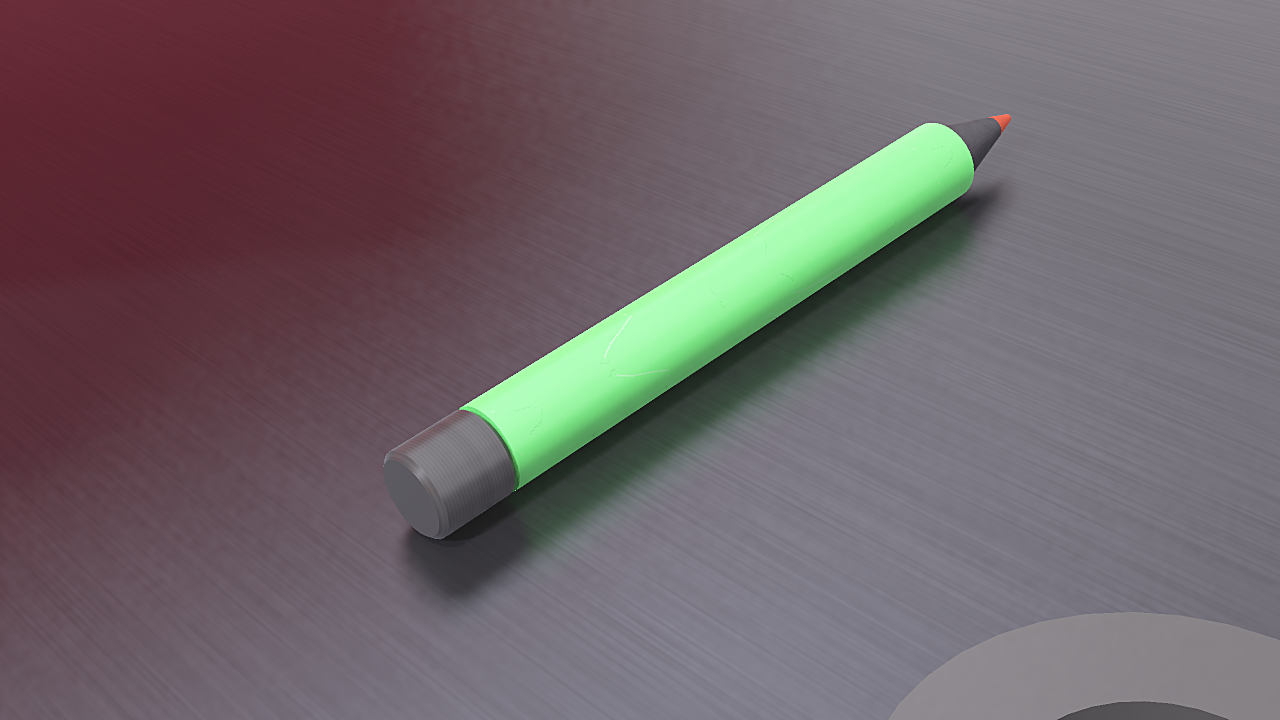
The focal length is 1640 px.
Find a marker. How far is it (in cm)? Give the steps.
Location: (677, 328)
Edge pixels: (680, 274), (727, 349)
Span in the image = √((727 − 680)² + (349 − 274)²) = 89 px
Physical span ≈ 1.4 cm
Distance = focal length × physical span / span in the image = 1640 × 1.4 / 89 = 25.8 cm
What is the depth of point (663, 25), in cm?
39.4
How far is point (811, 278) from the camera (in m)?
0.277
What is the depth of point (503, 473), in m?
0.241
